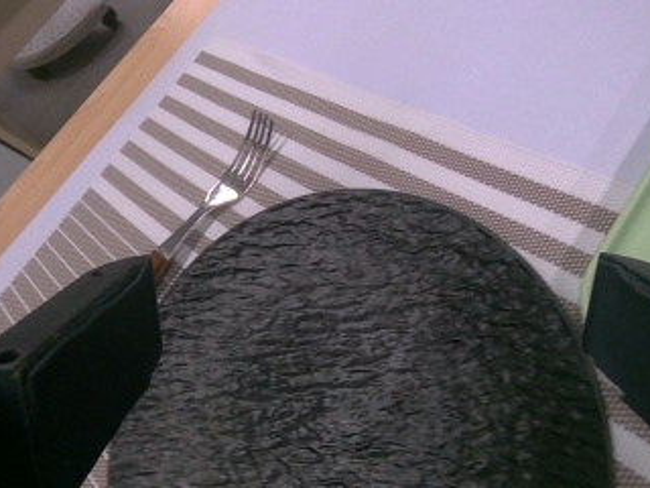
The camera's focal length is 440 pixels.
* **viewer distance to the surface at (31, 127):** 1.475 metres.
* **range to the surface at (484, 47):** 0.252 metres.
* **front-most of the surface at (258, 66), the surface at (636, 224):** The surface at (636, 224).
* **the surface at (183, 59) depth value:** 0.349 metres.
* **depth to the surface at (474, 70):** 0.248 metres.
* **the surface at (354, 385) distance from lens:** 0.193 metres.
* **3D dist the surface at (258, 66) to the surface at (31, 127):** 1.518 metres.
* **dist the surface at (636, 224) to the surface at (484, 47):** 0.132 metres.
